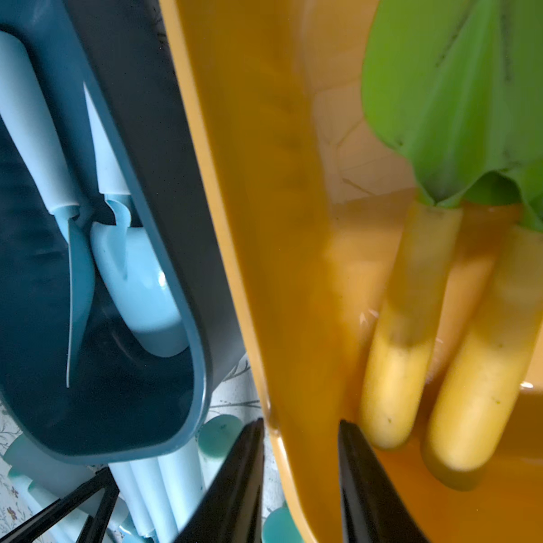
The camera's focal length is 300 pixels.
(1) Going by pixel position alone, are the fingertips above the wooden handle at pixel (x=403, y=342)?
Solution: No
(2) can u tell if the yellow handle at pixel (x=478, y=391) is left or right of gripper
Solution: Right
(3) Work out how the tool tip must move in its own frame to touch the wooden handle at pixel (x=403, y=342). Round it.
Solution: Right: 0.04 meters; up: 0.01 meters; forward: 0.03 meters
